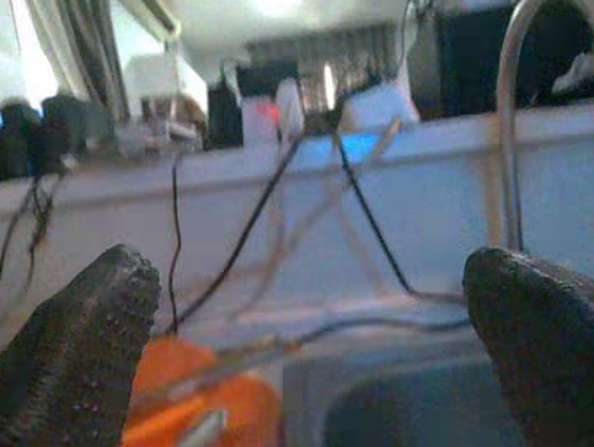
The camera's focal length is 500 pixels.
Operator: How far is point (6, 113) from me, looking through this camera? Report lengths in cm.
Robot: Somewhere near 64.0 cm.
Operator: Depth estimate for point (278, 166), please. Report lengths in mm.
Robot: Point (278, 166) sits about 564 mm away.
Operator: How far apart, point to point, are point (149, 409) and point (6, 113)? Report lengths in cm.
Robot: Somewhere around 47.9 cm.
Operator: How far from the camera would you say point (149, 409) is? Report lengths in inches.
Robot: Roughly 14.7 in from the viewpoint.
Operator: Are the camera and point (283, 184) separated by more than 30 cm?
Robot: Yes
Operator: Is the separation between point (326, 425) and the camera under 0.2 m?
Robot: No
